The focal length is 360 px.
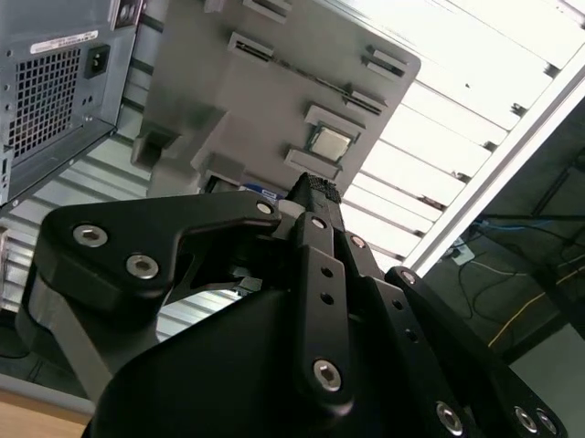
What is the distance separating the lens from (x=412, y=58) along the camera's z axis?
314mm

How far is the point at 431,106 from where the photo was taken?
343mm

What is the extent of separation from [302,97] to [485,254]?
1.362m

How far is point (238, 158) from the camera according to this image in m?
0.371

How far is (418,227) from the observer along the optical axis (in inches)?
16.38

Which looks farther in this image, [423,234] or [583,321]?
[583,321]

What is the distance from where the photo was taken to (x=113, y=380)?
55mm

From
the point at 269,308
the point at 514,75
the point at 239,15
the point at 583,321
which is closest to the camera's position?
the point at 269,308

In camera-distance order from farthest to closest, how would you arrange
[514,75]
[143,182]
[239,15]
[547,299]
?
[547,299]
[143,182]
[514,75]
[239,15]

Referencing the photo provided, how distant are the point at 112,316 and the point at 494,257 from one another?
1.623 metres

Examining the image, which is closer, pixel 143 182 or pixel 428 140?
pixel 428 140

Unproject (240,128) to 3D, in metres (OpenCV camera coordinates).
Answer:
(-0.049, -0.087, 0.354)

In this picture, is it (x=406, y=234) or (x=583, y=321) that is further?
(x=583, y=321)

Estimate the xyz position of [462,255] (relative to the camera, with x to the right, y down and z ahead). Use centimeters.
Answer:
(68.3, 15.3, 143.4)

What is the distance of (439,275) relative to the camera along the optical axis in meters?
1.516

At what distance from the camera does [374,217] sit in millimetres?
412

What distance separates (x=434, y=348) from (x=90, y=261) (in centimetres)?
8.8

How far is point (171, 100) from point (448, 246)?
0.344 m

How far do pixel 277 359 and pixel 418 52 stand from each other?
32.4 centimetres

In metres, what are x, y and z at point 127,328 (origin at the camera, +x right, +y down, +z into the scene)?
(-0.032, 0.022, 0.070)

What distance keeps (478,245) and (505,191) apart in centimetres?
23.4

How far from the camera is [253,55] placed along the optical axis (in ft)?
0.977

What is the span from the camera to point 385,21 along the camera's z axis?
306 mm
